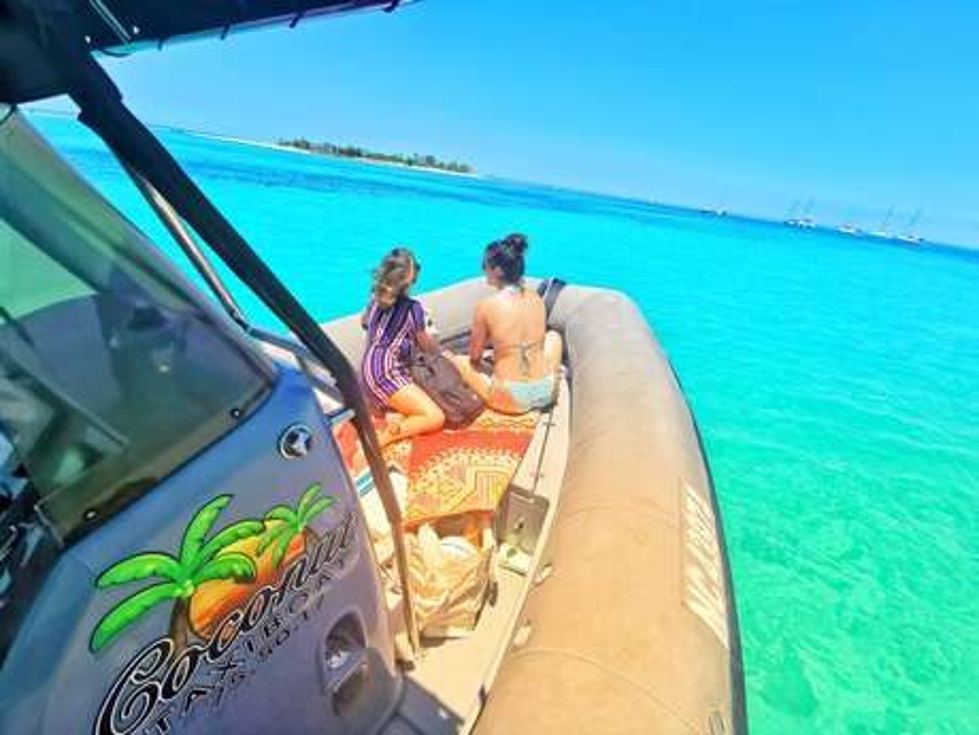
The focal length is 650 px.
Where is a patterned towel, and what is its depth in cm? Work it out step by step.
Pixel: (452, 465)
Edges: (354, 480), (526, 450)
Apparent size = sqrt((526 - 354)^2 + (480 - 450)^2) = 175 px
Real size ≈ 75.1 cm
Distance from the camera = focal length * real size / apparent size = 650 * 75.1 / 175 = 278.9 cm
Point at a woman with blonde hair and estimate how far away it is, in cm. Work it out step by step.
Pixel: (396, 348)
Edges: (390, 252), (405, 437)
Apparent size = sqrt((405 - 390)^2 + (437 - 252)^2) = 186 px
Real size ≈ 91.1 cm
Distance from the camera = focal length * real size / apparent size = 650 * 91.1 / 186 = 318.4 cm
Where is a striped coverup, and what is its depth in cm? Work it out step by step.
Pixel: (390, 348)
Edges: (377, 405), (403, 297)
Apparent size = sqrt((403 - 377)^2 + (405 - 297)^2) = 111 px
Real size ≈ 54.9 cm
Distance from the camera = focal length * real size / apparent size = 650 * 54.9 / 111 = 321.5 cm
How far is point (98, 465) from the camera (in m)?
1.188
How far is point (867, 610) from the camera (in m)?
3.946
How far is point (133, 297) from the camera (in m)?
1.358
